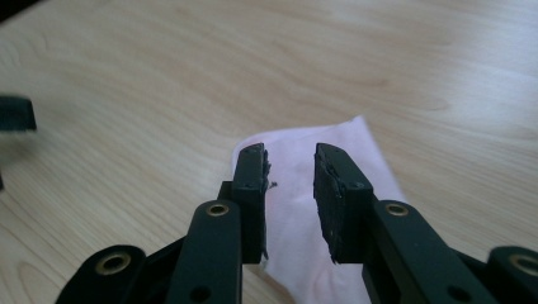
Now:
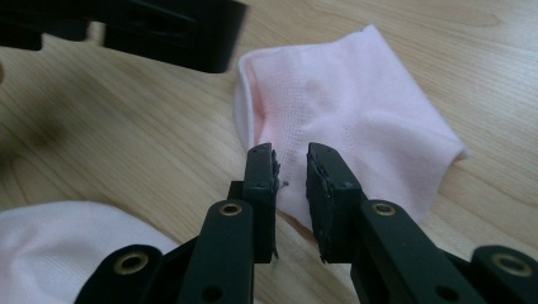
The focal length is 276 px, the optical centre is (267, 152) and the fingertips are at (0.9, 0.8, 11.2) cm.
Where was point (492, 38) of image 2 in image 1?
[444, 121]
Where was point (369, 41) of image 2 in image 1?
[356, 131]
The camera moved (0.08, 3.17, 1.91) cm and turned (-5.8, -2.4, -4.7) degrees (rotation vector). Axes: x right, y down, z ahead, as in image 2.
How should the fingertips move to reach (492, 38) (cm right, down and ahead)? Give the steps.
Same point in image 1: (444, 121)
Lens distortion: small
Corrected for the turn = (444, 121) rotated by (5.8, 2.4, 4.7) degrees = (467, 107)
Shift in y = 107 - 38 = 69 px
Pixels from centre = 107 - 152 = -45 px
Depth = (focal length * move down - pixels from centre * move ahead) / shift = (276 * 3.17 - (-45) * 1.91) / 69 = (874.92 - (-85.95)) / 69 = 960.87 / 69 = 13.9 cm
Right of the camera = (x - centre x) * depth / focal length = (492 - 267) * 13.9 / 276 = 11.3 cm
Down from the camera = (y - centre y) * depth / focal length = (38 - 152) * 13.9 / 276 = -5.7 cm
From the fingertips = (right, down, depth) - fingertips = (11.3, -5.7, 13.9) - (0.9, 0.8, 11.2) = (10.4, -6.5, 2.7) cm
Would the fingertips close on that exact spot? no
